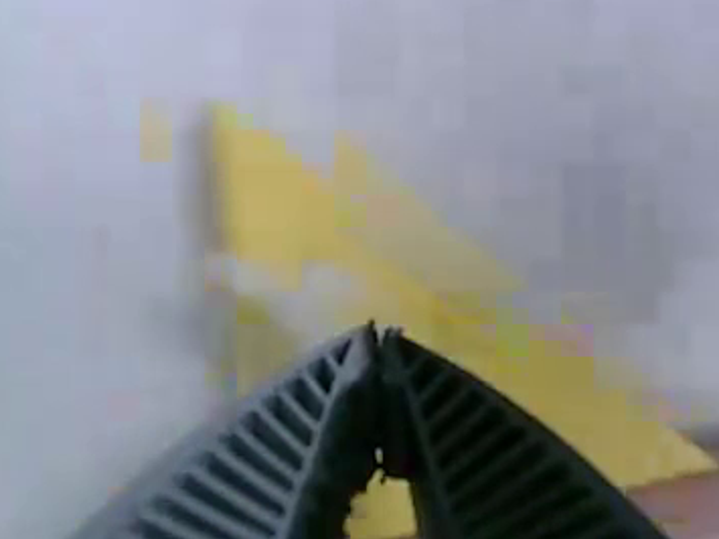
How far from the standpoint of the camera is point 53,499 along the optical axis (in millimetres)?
150

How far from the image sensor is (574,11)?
131 mm

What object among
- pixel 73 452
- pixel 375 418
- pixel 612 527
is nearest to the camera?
pixel 612 527

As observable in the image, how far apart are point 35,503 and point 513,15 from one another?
0.10 meters

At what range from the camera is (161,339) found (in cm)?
14.4

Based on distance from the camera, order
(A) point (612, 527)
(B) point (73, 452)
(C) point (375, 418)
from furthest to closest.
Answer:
(B) point (73, 452), (C) point (375, 418), (A) point (612, 527)

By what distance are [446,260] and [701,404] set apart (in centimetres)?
4.8

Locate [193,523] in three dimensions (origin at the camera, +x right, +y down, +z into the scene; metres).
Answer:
(-0.017, 0.026, 0.099)

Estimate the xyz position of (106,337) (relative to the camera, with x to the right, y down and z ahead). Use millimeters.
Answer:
(-38, 10, 144)

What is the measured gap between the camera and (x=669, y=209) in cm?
14.1

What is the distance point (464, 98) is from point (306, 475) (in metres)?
0.06

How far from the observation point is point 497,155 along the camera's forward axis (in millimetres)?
138

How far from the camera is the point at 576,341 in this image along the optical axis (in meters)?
0.15

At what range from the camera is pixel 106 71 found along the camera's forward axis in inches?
5.24

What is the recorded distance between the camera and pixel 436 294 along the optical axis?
0.14 metres

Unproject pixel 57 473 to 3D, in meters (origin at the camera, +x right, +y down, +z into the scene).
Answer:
(-0.046, 0.031, 0.149)

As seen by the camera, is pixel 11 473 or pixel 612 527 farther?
pixel 11 473

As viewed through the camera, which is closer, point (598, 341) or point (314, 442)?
point (314, 442)

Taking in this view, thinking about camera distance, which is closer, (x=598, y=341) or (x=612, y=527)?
(x=612, y=527)

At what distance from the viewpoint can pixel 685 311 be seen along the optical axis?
145 mm

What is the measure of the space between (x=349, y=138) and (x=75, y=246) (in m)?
0.04
